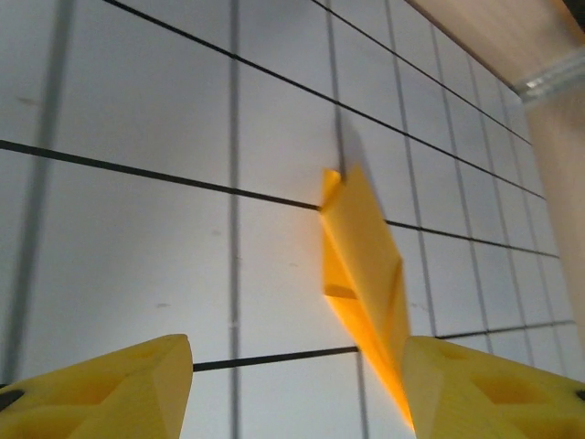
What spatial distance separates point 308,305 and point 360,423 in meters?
0.088

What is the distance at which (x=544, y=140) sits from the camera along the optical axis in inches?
26.00

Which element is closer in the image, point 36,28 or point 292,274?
point 36,28

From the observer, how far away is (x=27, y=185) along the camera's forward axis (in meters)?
0.158

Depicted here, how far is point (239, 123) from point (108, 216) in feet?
0.343

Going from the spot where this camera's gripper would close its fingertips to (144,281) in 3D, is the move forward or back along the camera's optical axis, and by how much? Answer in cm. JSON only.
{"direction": "forward", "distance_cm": 8.5}

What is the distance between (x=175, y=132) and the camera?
0.686 ft

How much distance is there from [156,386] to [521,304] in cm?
49.5

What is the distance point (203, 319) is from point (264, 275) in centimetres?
4.7

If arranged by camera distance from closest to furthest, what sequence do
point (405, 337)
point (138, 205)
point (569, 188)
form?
point (138, 205) < point (405, 337) < point (569, 188)

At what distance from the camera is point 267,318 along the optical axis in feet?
0.712

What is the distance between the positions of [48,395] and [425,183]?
1.194ft

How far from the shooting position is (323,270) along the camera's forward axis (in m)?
0.254

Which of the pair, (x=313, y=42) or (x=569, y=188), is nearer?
(x=313, y=42)

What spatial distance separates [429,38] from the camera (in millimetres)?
465

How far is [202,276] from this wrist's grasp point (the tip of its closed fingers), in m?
0.116

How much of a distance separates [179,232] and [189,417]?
93mm

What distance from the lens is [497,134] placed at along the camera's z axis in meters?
0.537

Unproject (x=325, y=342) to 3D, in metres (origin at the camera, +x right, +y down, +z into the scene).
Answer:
(0.023, 0.080, 0.240)

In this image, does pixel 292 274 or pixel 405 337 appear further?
pixel 405 337

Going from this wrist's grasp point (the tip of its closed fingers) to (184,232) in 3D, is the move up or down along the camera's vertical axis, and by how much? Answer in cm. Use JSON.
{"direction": "up", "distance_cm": 2.8}

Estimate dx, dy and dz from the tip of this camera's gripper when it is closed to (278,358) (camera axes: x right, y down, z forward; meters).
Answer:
(-0.009, 0.048, 0.122)

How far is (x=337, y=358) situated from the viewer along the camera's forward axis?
9.58 inches

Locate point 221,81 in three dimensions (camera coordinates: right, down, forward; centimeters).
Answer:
(-4.6, -9.3, 23.9)

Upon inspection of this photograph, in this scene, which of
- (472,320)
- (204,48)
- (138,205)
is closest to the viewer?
(138,205)

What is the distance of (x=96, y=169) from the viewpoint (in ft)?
0.582

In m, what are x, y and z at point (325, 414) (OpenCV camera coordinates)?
(0.022, 0.122, 0.227)
